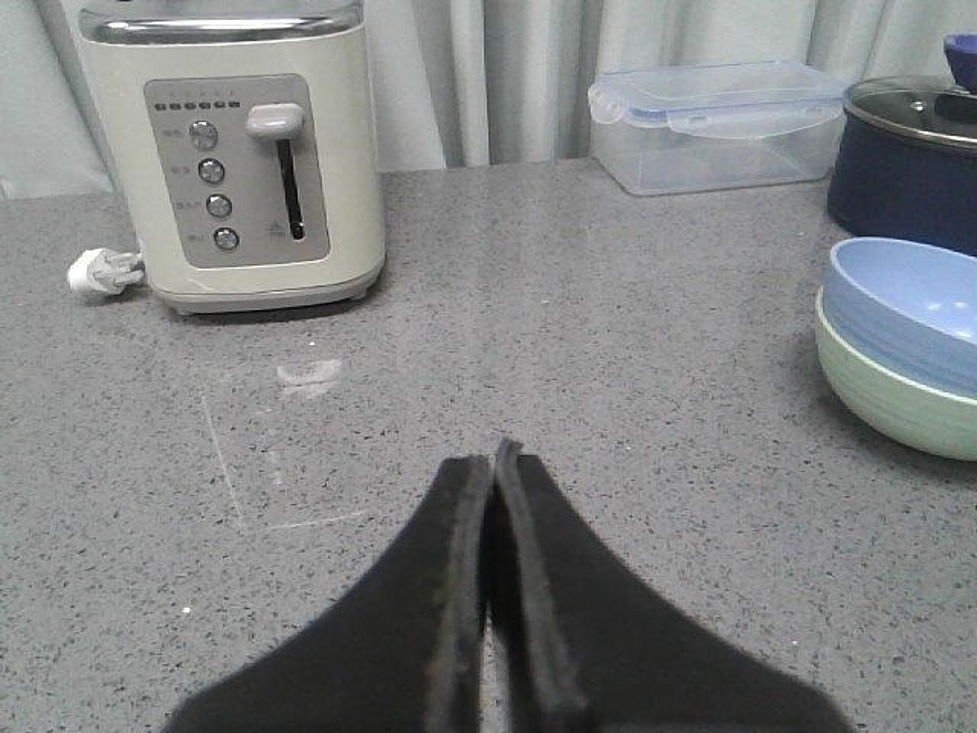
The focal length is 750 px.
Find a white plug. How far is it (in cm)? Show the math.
Location: (103, 271)
Opposite edges: (106, 248), (106, 293)
Size in pixels = 293 - 248 = 45 px
Actual size: about 3.1 cm
Depth = focal length * actual size / size in pixels = 750 * 3.1 / 45 = 51.7 cm
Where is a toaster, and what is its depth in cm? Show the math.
Location: (235, 110)
Opposite edges: (113, 161), (373, 135)
Size in pixels = sqrt((373 - 113)^2 + (161 - 135)^2) = 261 px
Actual size: about 14.3 cm
Depth = focal length * actual size / size in pixels = 750 * 14.3 / 261 = 41.1 cm
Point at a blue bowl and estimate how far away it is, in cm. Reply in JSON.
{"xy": [883, 283], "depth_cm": 41.4}
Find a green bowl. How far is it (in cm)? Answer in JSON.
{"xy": [935, 420], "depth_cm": 33.2}
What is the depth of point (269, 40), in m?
0.39
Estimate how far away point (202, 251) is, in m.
0.44
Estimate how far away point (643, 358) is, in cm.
44.5
